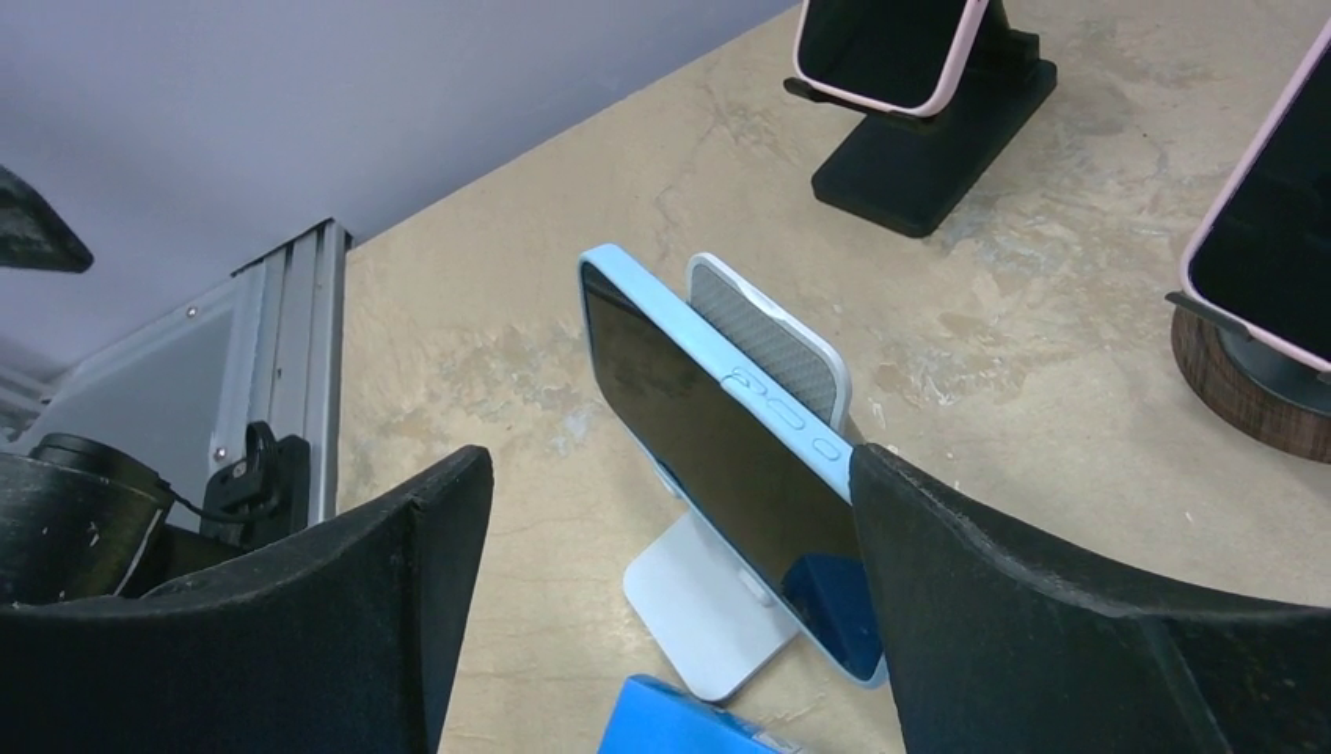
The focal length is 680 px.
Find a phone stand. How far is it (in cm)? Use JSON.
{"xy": [903, 168], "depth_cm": 33.0}
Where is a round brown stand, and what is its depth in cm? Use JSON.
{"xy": [1254, 385], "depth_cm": 22.5}
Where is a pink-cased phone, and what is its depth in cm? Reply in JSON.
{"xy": [1264, 336], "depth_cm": 19.2}
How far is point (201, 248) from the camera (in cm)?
50.7
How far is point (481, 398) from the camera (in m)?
0.373
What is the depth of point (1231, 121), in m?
0.285
